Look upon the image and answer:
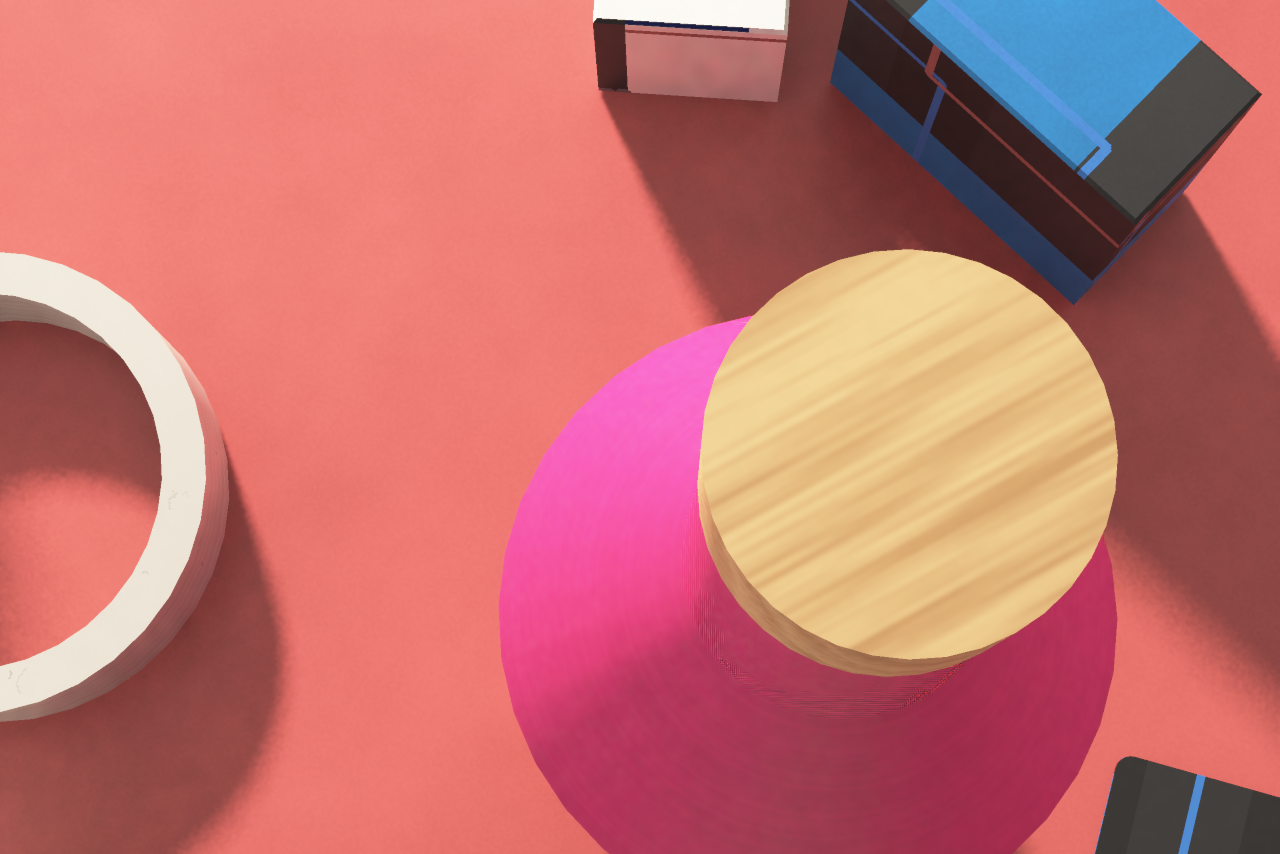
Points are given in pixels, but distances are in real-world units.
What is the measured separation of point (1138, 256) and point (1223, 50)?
50mm

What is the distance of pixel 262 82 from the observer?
0.482 meters

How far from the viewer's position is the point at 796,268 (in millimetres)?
473

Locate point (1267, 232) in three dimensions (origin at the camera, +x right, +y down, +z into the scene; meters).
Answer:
(0.134, -0.041, 0.473)

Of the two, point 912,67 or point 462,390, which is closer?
point 912,67

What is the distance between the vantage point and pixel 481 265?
1.555 feet

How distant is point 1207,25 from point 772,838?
0.957 ft

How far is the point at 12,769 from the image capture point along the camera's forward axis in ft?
1.494

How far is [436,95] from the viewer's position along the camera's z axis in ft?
1.578

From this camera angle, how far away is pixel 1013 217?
456 millimetres

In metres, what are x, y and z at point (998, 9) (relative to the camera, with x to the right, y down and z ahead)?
(0.067, -0.078, 0.416)

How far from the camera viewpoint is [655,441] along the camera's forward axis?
0.804ft

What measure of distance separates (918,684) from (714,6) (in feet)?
0.877

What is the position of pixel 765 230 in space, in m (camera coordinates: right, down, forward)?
(0.027, -0.042, 0.475)

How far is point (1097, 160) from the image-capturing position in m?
0.411

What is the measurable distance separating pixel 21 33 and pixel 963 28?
0.680ft

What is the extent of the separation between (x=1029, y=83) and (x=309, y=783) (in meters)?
0.200

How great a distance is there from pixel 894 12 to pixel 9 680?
8.43 inches

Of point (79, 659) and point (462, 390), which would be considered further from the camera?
point (462, 390)

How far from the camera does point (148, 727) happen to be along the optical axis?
1.498 feet
